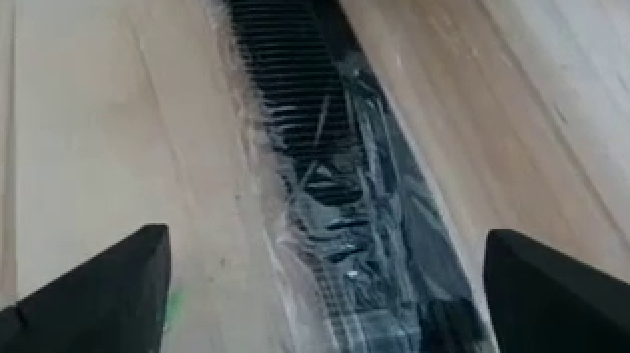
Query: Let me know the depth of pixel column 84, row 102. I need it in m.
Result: 0.128 m.
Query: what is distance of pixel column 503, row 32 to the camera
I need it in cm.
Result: 17.5 cm.
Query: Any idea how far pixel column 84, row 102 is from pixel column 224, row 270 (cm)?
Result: 4.6 cm.
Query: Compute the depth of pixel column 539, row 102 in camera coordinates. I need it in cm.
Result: 16.3 cm.
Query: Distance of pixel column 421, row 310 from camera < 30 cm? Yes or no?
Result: Yes.
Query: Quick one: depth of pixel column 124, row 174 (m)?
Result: 0.122 m.
